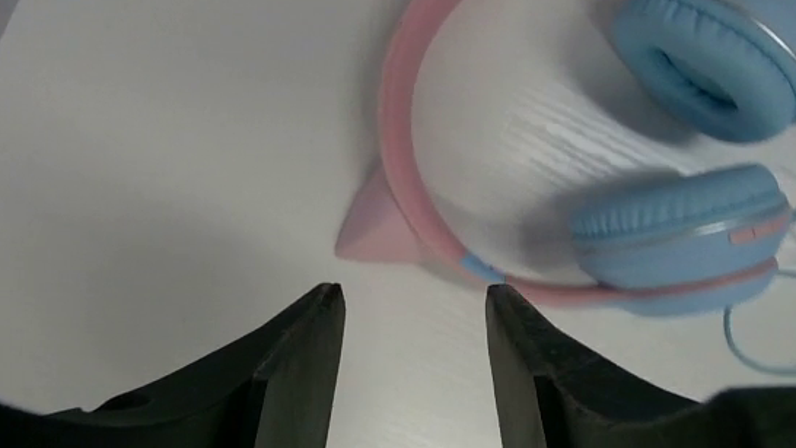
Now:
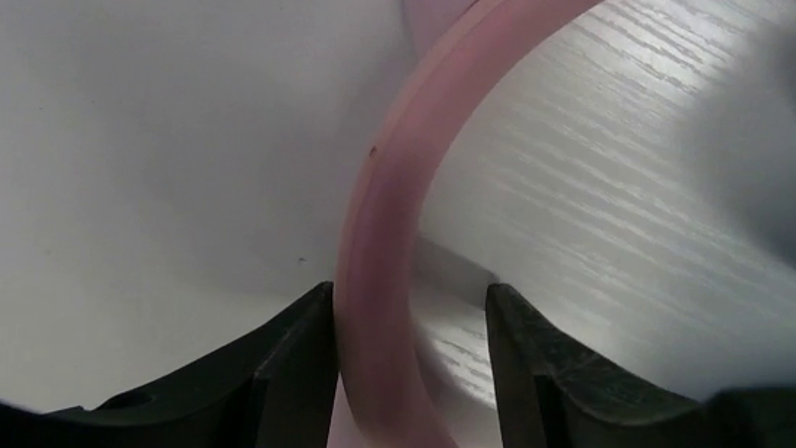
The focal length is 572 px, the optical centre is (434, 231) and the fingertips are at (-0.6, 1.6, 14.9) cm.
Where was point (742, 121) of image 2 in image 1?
[573, 36]
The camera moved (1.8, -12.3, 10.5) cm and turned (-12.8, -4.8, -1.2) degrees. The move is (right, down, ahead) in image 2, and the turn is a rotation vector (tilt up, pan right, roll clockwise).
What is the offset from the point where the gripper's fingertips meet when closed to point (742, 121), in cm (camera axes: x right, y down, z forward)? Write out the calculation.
Match in image 1: (573, 36)
Lens distortion: small
With the camera's turn undone = (573, 36) rotated by (12.8, 4.8, 1.2) degrees = (650, -125)
Parallax in y = -125 - 121 = -246 px
Pixels from centre = -125 - 231 = -356 px
Depth = (focal length × move down - pixels from centre × move ahead) / parallax = (572 × (-12.3) - (-356) × 10.5) / (-246) = (-7035.6 - (-3738)) / (-246) = -3297.6 / (-246) = 13.4 cm
Right of the camera = (x - centre x) × depth / focal length = (742 - 434) × 13.4 / 572 = 7.2 cm
Down from the camera = (y - centre y) × depth / focal length = (121 - 231) × 13.4 / 572 = -2.6 cm
From the fingertips = (right, down, depth) - fingertips = (7.2, -2.6, 13.4) - (-0.6, 1.6, 14.9) = (7.8, -4.2, -1.5) cm
Would closing now pinch that exact spot? no
